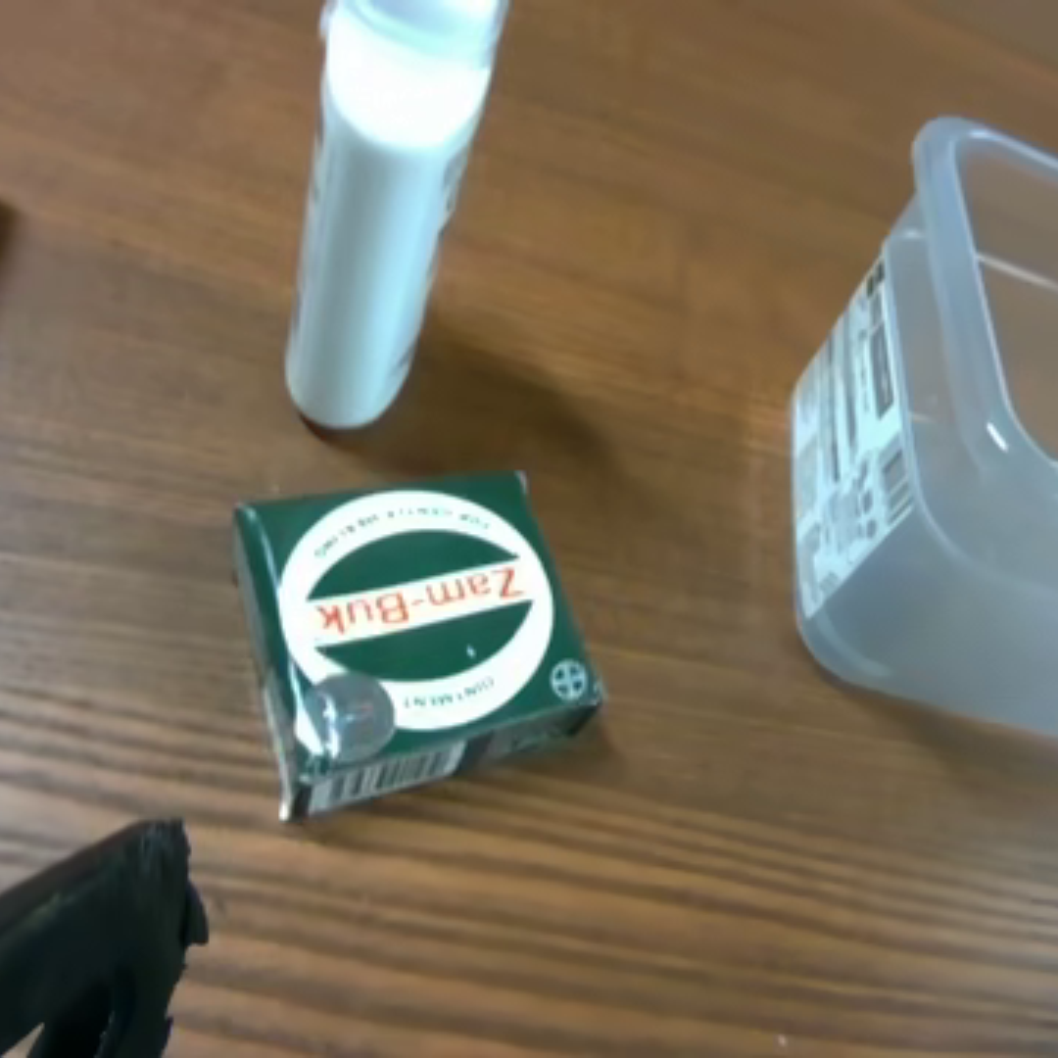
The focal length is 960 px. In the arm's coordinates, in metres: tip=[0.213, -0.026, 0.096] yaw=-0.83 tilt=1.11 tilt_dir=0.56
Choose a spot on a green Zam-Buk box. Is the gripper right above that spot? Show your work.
Green Zam-Buk box: pixel (424, 662)
Where the gripper would land: (440, 1027)
Offset right in the picture ≈ -0.018 m
Offset up in the picture ≈ 0.059 m
Picture right, in the arm's axes = (cos(yaw), sin(yaw)) = (cos(-0.83), sin(-0.83)) = (0.675, -0.738)
Picture up, in the arm's axes = (-sin(yaw), cos(yaw)) = (0.738, 0.675)
Move = offset right × picture right + offset up × picture up = -0.018 × (0.675, -0.738) + 0.059 × (0.738, 0.675) = (0.031, 0.053) m
New position = tip + move = (0.213, -0.026) + (0.031, 0.053) = (0.244, 0.027) m
Length of the move = √(0.031² + 0.053²) = 0.061 m
Lined up (within 0.02 m)? 0.061 ≥ 0.02, so no
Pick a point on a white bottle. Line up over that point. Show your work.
White bottle: pixel (409, 45)
Where the gripper would land: (440, 1027)
Offset right in the picture ≈ -0.047 m
Offset up in the picture ≈ 0.147 m
Picture right, in the arm's axes = (cos(yaw), sin(yaw)) = (cos(-0.83), sin(-0.83)) = (0.675, -0.738)
Picture up, in the arm's axes = (-sin(yaw), cos(yaw)) = (0.738, 0.675)
Move = offset right × picture right + offset up × picture up = -0.047 × (0.675, -0.738) + 0.147 × (0.738, 0.675) = (0.077, 0.134) m
New position = tip + move = (0.213, -0.026) + (0.077, 0.134) = (0.290, 0.108) m
Length of the move = √(0.077² + 0.134²) = 0.155 m
Lined up to begin with (within 0.02 m)? 0.155 ≥ 0.02, so no
